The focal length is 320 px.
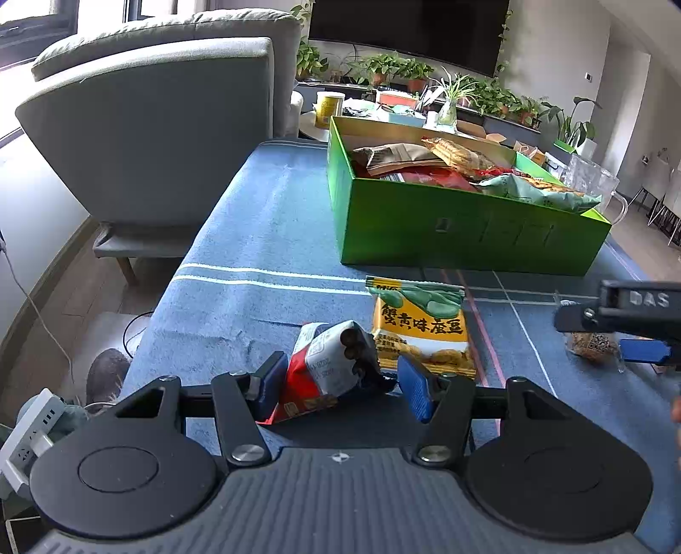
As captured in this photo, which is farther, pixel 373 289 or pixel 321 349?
pixel 373 289

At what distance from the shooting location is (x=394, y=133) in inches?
14.06

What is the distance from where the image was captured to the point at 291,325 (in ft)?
0.610

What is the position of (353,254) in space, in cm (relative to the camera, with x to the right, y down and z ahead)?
(1.0, -2.3, 23.1)

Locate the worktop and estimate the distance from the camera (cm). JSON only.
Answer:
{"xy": [256, 239], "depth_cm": 24.6}

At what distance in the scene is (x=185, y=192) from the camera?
63.9 cm

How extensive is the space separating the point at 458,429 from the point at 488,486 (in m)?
0.023

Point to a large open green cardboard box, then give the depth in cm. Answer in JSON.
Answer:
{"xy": [468, 230], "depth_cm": 22.5}

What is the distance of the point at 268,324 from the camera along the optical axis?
0.603ft

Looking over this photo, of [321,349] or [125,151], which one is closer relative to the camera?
[321,349]

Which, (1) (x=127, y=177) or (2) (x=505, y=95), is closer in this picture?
(1) (x=127, y=177)

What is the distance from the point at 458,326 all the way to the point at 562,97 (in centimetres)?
350.7

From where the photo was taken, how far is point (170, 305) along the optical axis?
7.22 inches

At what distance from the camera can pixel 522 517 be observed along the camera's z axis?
0.036 metres

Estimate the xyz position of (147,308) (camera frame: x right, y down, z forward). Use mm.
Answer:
(-554, 65, 797)

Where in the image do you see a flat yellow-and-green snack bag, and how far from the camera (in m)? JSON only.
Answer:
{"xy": [419, 326], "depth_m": 0.180}

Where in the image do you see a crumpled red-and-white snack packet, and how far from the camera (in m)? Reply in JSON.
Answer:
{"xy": [328, 371], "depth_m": 0.129}

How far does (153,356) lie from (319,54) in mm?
2554

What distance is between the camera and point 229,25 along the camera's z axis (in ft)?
1.270

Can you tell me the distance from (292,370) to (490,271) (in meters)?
0.200

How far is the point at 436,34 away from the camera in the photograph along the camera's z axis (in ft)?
6.121
